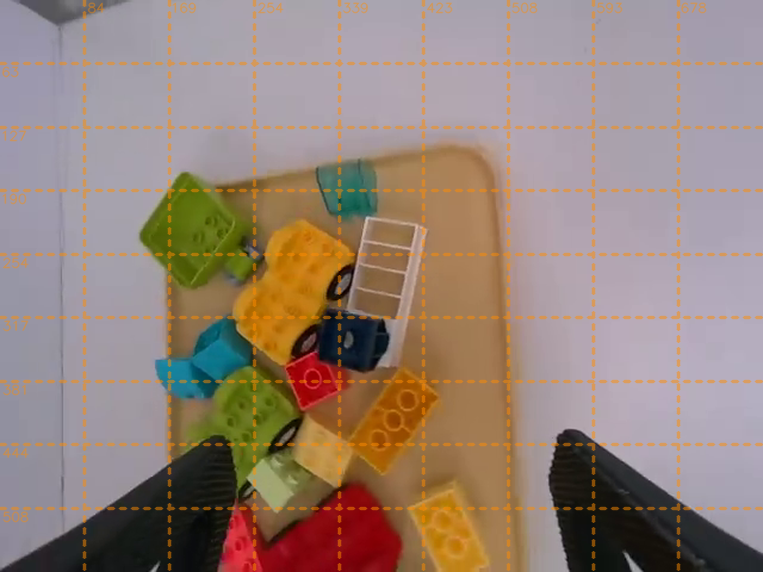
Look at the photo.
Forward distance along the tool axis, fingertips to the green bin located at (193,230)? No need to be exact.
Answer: 26 centimeters.
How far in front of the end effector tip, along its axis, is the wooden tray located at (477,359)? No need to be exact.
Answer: 19 centimeters.
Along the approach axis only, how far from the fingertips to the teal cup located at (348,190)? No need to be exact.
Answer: 25 centimeters.
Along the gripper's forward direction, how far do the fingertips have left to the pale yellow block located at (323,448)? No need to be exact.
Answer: 17 centimeters.
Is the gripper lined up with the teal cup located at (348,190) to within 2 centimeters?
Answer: No.
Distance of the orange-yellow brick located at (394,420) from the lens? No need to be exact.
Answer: 30 centimeters.
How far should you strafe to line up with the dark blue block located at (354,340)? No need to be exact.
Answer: 2 centimeters left.
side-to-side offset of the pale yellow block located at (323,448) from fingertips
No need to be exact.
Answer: 5 centimeters left.
